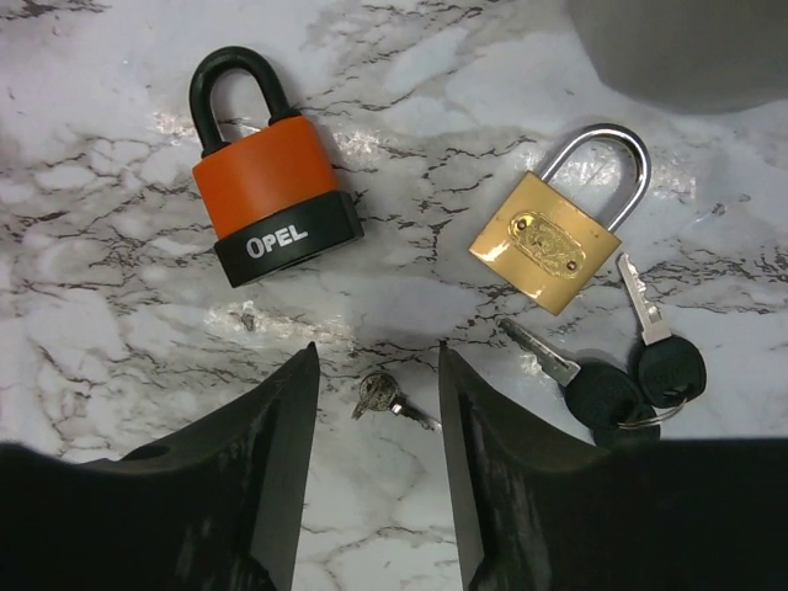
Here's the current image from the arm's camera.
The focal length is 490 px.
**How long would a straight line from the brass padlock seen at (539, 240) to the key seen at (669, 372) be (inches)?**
Around 2.5 inches.

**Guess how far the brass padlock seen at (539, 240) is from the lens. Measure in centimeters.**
About 15.0 centimeters.

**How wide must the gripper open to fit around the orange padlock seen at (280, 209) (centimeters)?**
Close to 4.0 centimeters.

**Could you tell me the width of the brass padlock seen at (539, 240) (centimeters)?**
My estimate is 3.5 centimeters.

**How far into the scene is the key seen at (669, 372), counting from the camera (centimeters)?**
I'd estimate 15.9 centimeters.

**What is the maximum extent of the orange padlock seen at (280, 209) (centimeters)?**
Looks like 7.3 centimeters.

